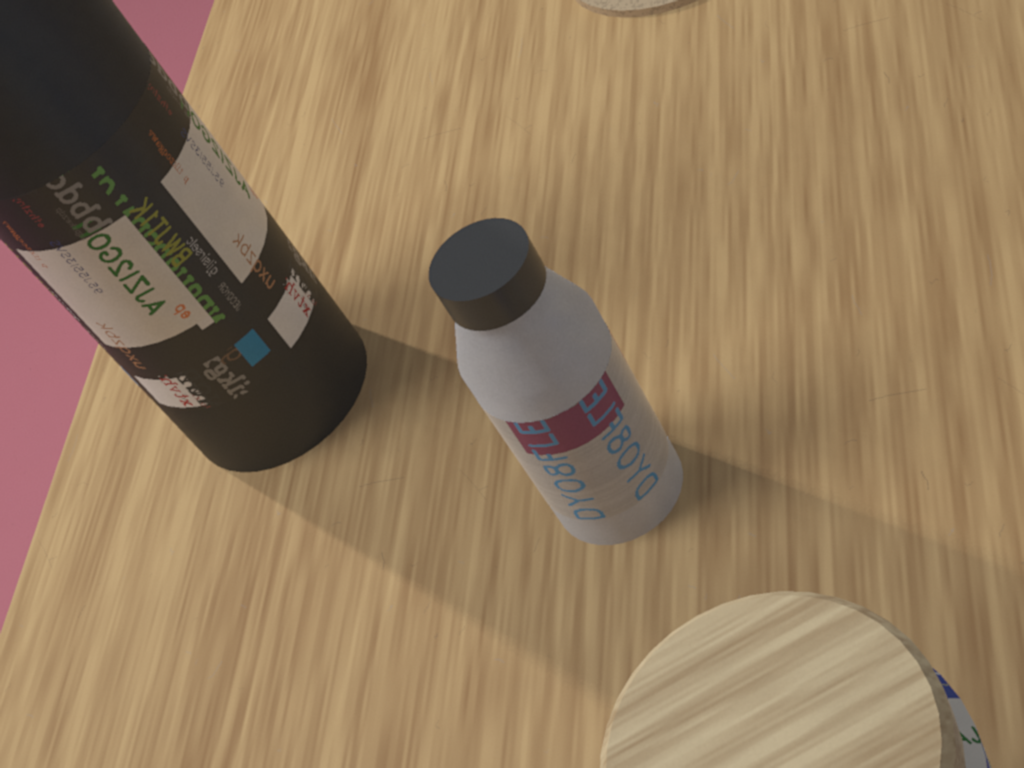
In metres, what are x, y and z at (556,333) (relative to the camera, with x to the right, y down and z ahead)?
(0.012, -0.014, 0.417)

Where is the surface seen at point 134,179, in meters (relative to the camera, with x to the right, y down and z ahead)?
(-0.117, -0.063, 0.467)

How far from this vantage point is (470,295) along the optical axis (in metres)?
0.403

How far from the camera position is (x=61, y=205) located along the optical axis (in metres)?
0.460

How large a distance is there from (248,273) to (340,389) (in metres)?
0.067

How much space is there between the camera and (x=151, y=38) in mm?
2513

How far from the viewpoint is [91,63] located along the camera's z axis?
44.6 cm

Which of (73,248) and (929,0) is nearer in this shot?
(73,248)

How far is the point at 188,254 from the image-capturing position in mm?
490

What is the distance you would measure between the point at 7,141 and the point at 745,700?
281mm

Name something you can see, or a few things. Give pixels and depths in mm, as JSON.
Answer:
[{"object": "bottle", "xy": [555, 384], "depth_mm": 420}]

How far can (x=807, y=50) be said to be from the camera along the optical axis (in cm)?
58.6

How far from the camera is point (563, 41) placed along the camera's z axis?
653 mm

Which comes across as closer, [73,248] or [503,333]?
[503,333]

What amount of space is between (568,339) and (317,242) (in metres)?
0.242

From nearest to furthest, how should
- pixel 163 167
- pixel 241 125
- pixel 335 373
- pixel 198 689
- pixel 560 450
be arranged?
pixel 560 450 → pixel 163 167 → pixel 198 689 → pixel 335 373 → pixel 241 125

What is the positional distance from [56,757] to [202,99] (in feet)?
1.150

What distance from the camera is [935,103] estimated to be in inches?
21.30
